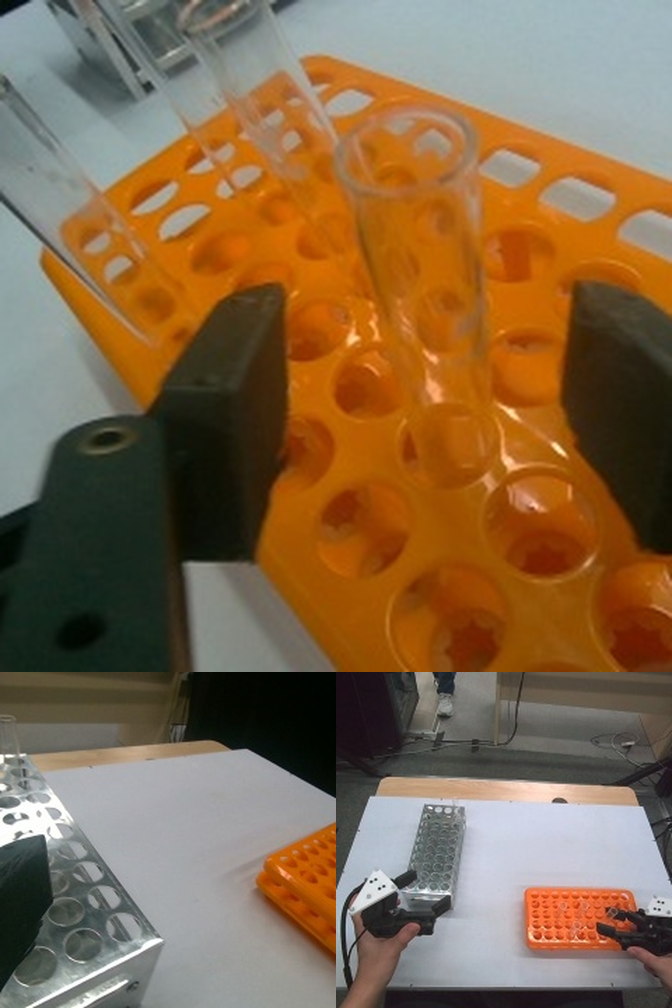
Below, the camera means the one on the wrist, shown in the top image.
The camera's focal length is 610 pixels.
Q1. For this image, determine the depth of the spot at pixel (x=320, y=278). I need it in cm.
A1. 15.3 cm

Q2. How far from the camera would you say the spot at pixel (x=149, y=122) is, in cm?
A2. 33.7 cm

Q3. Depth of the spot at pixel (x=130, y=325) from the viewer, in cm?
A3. 15.3 cm

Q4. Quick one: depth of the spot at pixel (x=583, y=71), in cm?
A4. 25.2 cm

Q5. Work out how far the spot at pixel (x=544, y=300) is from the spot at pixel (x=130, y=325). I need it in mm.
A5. 98 mm

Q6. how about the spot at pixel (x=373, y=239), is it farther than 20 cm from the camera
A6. no

